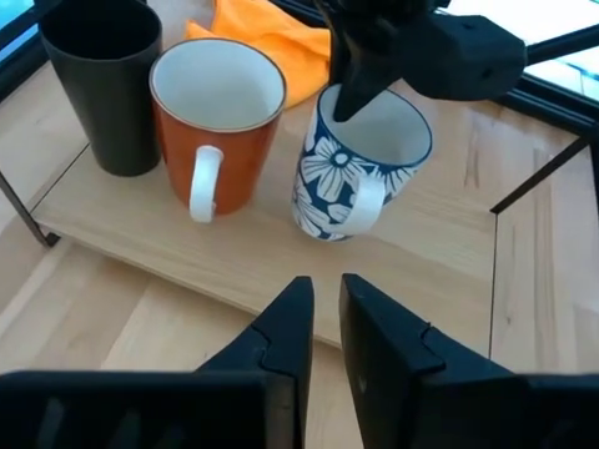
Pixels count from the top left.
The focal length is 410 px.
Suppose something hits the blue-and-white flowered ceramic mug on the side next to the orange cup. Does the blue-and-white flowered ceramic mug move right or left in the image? right
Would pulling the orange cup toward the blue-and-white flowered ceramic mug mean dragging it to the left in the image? no
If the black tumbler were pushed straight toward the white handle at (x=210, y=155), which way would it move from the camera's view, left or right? right
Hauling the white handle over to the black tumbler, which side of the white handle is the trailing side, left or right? right
